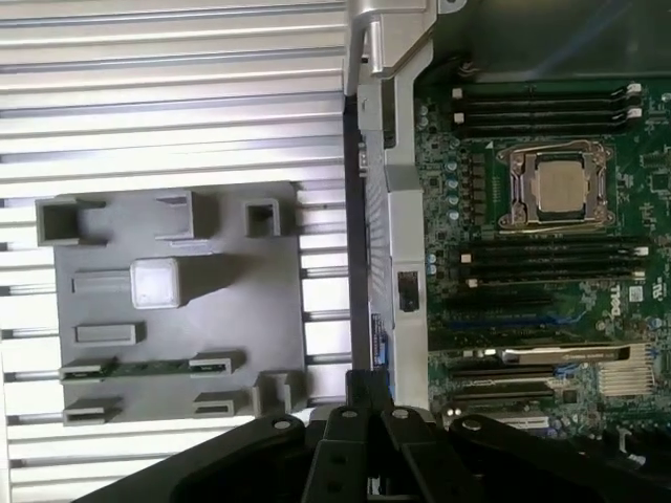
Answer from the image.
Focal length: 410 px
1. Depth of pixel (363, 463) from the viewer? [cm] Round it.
8
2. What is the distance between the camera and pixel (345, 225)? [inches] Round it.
15
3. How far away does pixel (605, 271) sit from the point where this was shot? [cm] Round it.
35
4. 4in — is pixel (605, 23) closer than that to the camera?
Nope.
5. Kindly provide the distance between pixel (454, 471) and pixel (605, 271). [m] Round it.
0.34
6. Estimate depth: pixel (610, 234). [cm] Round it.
35
